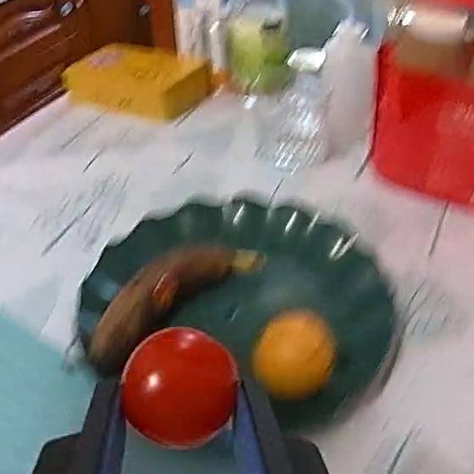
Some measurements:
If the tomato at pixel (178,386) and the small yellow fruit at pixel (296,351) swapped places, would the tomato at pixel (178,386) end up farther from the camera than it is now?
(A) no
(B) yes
(B) yes
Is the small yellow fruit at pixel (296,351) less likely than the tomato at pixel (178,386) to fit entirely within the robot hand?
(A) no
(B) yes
(B) yes
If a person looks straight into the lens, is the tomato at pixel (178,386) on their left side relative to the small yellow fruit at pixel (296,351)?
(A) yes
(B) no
(B) no
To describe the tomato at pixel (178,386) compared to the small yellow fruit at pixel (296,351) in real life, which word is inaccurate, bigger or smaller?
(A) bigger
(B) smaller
(A) bigger
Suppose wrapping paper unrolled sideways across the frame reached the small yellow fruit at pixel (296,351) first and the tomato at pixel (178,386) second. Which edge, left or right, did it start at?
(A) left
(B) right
(B) right
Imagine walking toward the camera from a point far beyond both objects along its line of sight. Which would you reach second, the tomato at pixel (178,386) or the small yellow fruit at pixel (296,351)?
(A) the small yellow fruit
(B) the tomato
(B) the tomato
